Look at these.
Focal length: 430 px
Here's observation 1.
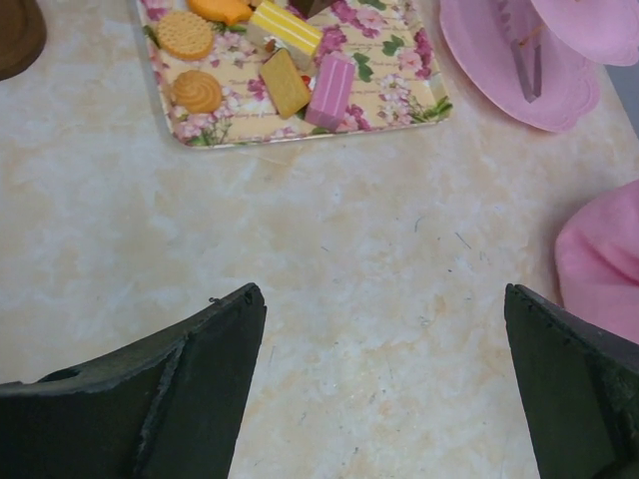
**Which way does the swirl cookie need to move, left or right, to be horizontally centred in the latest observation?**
right

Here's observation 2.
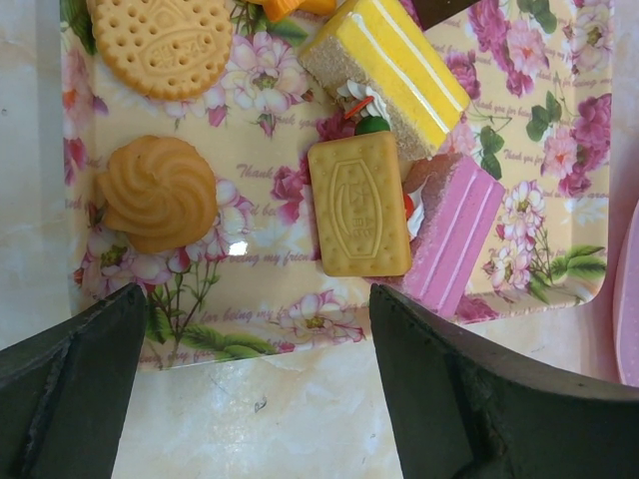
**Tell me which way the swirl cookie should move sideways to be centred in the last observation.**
right

